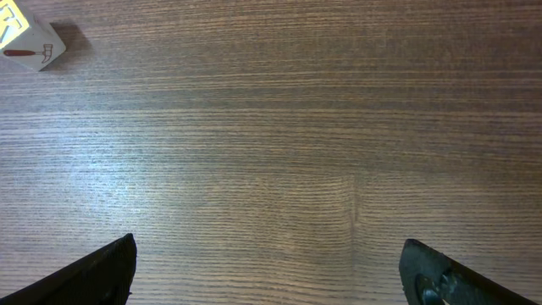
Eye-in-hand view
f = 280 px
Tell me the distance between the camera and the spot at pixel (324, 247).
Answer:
175 mm
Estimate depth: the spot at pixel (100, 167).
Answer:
195 mm
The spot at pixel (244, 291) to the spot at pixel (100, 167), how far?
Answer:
132 mm
